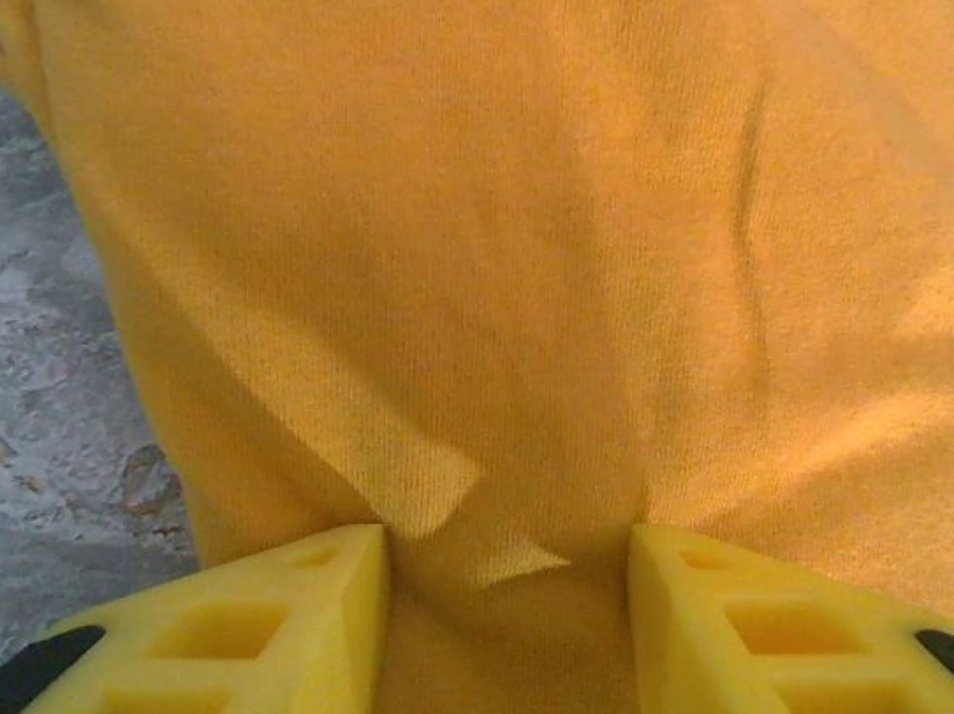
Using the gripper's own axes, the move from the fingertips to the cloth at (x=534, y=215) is 0.3 cm to the right, 4.2 cm up and 2.1 cm forward.
